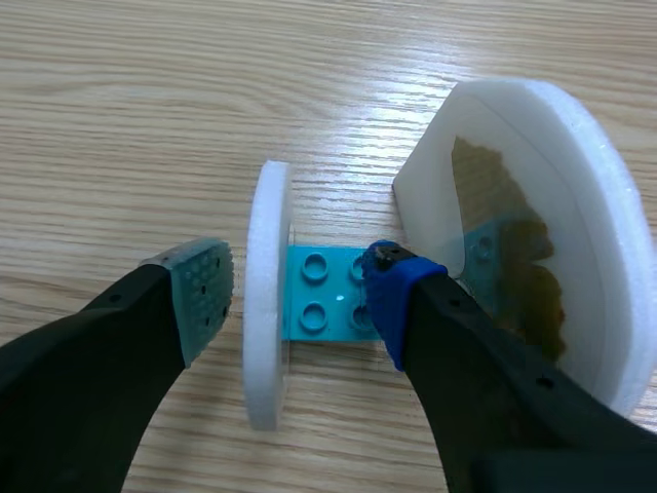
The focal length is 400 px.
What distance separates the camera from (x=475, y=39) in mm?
185

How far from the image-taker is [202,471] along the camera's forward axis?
144 millimetres

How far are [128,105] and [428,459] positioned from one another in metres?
0.189

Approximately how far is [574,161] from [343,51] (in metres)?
0.139

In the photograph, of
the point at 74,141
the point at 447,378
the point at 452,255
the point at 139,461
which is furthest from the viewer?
the point at 74,141

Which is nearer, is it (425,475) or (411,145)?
(425,475)

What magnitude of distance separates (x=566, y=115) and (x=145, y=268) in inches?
4.06

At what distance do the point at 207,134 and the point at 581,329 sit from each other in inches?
6.02

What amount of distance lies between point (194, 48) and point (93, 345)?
0.482 ft

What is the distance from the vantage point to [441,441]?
100 mm

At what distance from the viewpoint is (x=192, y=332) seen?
0.123 m

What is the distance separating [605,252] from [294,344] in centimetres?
11.3

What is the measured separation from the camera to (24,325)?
15.2 cm

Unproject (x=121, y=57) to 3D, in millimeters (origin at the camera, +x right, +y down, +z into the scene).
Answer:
(-95, -84, 177)

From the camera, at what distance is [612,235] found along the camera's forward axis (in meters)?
0.064

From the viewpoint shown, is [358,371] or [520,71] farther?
[520,71]

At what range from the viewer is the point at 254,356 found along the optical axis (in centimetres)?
8.0

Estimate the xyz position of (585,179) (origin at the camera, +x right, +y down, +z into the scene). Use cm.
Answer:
(4.3, -1.1, 6.8)

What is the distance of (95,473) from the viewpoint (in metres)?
0.086

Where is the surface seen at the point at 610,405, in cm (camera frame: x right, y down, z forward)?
(4.9, 2.9, 7.1)

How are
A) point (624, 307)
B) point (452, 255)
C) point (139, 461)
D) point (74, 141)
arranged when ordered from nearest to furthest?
1. point (624, 307)
2. point (452, 255)
3. point (139, 461)
4. point (74, 141)

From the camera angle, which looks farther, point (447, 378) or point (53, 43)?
point (53, 43)

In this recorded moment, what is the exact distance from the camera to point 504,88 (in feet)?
0.274
